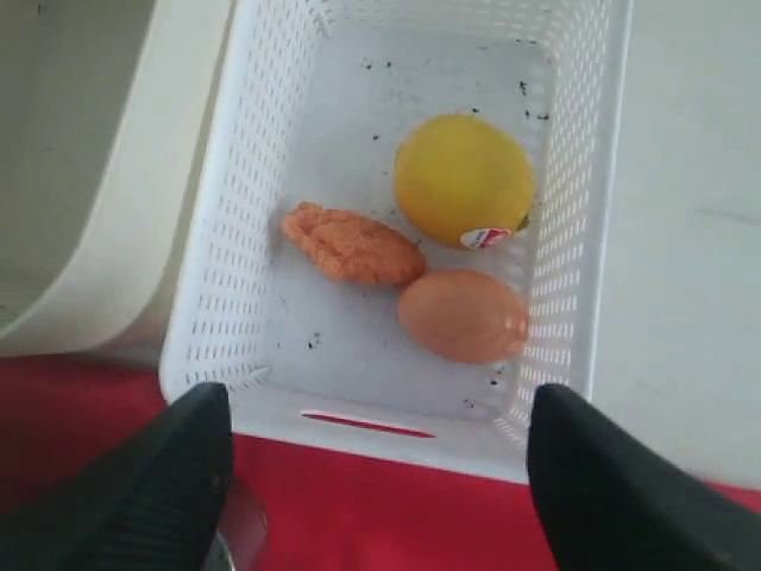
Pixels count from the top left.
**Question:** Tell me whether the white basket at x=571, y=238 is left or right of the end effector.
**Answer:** Right, that's it.

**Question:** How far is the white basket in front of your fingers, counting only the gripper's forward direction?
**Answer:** 11.5 cm.

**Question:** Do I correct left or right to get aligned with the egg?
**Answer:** I'm going with right.

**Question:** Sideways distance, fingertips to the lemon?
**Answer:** About 3.7 cm to the right.

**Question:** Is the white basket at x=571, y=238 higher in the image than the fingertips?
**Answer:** Yes.

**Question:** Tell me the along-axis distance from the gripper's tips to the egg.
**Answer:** Approx. 12.8 cm.

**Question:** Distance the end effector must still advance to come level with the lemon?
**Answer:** 14.1 cm more.

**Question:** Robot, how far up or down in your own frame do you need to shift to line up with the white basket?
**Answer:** About 0.3 cm up.

